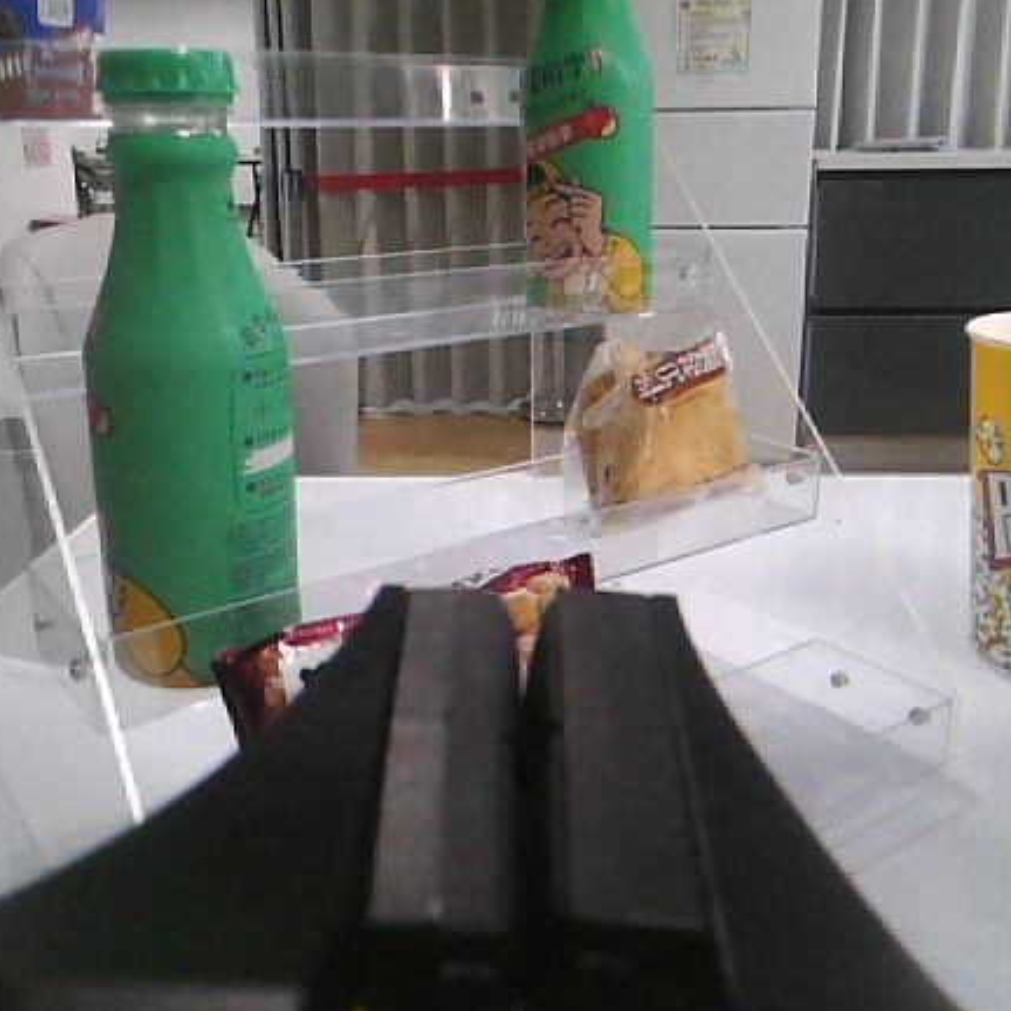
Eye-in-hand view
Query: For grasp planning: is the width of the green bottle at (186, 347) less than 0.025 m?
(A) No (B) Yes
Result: (A) No
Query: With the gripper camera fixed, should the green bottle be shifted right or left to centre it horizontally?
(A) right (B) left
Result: (A) right
